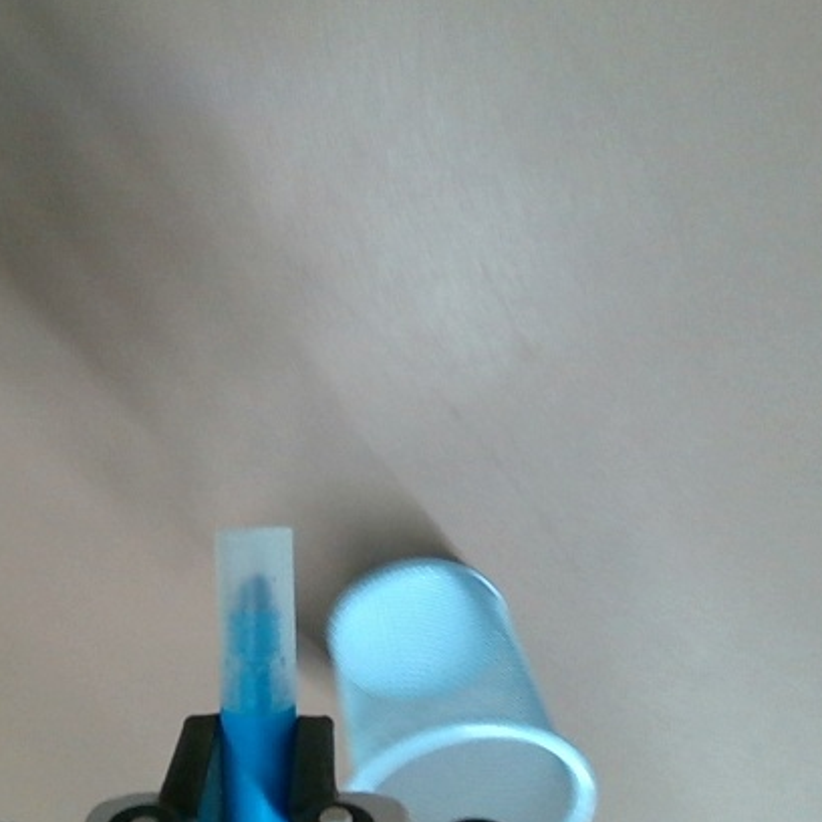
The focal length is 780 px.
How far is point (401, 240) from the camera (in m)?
0.264
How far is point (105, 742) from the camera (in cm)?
37.4
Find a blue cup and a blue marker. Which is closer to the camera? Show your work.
Blue cup: at (450, 734), depth ≈ 25.1 cm
Blue marker: at (252, 557), depth ≈ 14.9 cm
Compare the depths: 14.9 < 25.1
Closer: blue marker
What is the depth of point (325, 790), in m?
0.128
